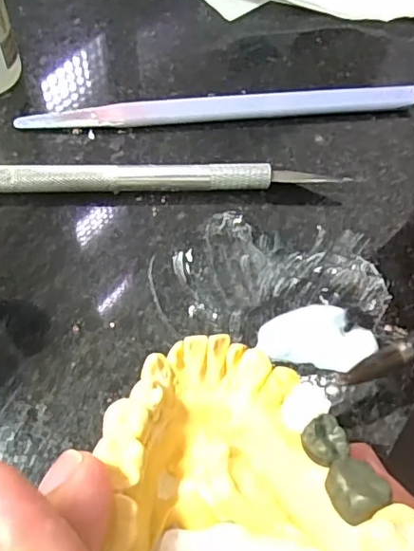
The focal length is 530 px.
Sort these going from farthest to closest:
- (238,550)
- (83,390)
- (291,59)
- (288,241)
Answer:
(291,59), (288,241), (83,390), (238,550)

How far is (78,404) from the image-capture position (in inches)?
5.38

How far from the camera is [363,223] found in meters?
0.173

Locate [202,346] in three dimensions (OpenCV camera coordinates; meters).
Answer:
(-0.001, 0.016, 0.116)

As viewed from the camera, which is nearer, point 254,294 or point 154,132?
point 254,294

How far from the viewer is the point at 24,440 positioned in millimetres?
130

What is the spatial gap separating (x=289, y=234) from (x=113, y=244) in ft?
0.180

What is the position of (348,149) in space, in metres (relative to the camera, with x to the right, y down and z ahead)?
(0.049, -0.043, 0.188)

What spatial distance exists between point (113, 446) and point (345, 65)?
171mm

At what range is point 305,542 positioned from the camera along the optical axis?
101 millimetres

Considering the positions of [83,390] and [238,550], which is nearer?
[238,550]

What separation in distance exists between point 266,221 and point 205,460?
0.278ft

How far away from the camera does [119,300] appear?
6.00 inches

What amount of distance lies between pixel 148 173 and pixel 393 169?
8.3 centimetres

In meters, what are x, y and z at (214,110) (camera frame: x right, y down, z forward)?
(0.002, -0.057, 0.187)

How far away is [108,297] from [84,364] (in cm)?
2.1

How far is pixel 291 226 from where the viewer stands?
6.68 inches

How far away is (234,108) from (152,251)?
63mm

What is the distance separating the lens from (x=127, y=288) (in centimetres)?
15.5

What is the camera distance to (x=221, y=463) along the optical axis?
0.358ft

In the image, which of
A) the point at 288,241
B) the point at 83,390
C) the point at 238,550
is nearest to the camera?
the point at 238,550

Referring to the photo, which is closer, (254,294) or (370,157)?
(254,294)

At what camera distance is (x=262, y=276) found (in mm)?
160
